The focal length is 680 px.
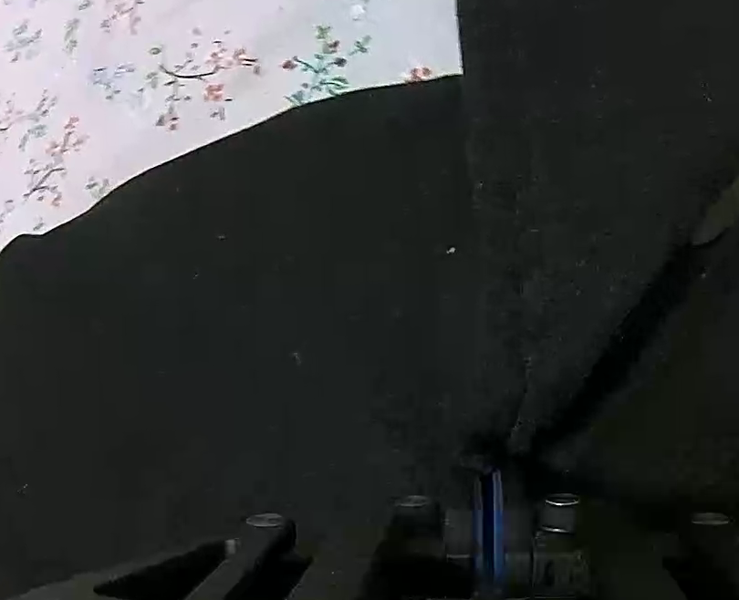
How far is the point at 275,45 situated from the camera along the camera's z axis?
0.284 meters

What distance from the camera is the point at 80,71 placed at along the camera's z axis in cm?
36.3

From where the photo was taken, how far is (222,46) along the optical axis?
0.991 ft

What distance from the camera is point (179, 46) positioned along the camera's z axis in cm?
31.8

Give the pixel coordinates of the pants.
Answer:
(232, 283)

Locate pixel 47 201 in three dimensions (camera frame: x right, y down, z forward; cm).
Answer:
(-18.6, -5.5, 35.1)

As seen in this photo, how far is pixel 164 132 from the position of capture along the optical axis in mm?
311

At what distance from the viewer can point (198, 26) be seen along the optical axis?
12.37 inches

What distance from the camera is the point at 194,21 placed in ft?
1.039

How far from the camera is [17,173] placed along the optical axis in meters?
0.380
